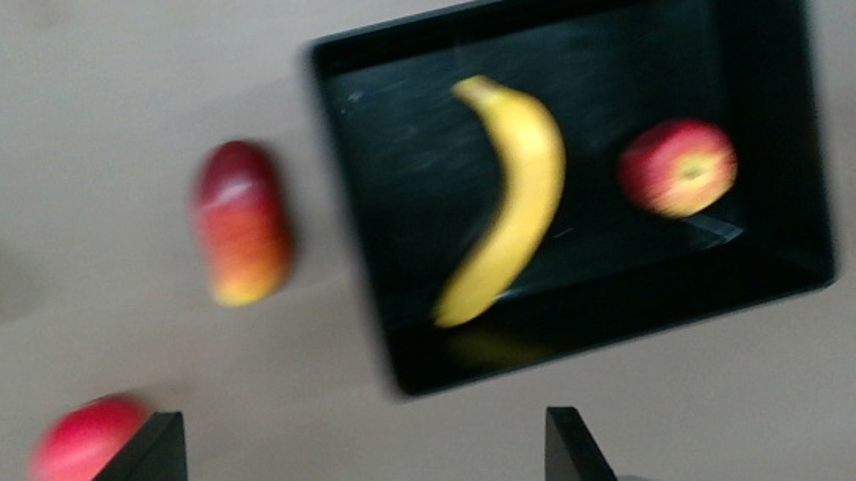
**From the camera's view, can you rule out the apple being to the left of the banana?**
yes

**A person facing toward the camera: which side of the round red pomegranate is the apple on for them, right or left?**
left

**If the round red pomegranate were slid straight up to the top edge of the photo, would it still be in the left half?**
yes

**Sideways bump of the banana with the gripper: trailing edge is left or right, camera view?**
left

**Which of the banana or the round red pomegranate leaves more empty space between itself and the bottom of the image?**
the banana

